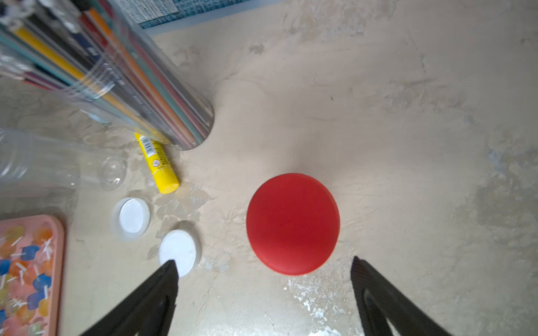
(1) What width must the gripper clear to close on the red lid? A rough figure will do. Say it as you would aloud.
Solution: sixty-six millimetres
(2) Camera-wise, the red lid or the yellow glue stick, which is closer?
Solution: the red lid
